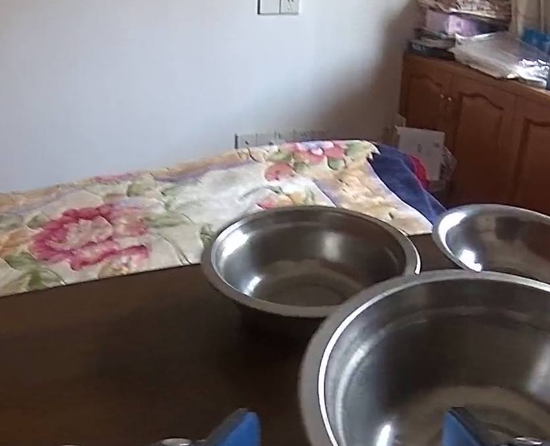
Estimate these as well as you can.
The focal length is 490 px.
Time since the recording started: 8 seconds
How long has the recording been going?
8 seconds

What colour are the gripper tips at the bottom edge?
The gripper tips are blue.

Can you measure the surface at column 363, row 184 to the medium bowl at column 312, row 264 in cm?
about 87.6 cm

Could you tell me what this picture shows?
Three shiny metal bowls sit on a dark surface in a room, with a flowery cloth spread behind them and a wooden cabinet in the corner.

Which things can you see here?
I can see three metal bowls, a dark tabletop, a floral cover, a wooden cabinet, wall sockets and the tips of a gripper.

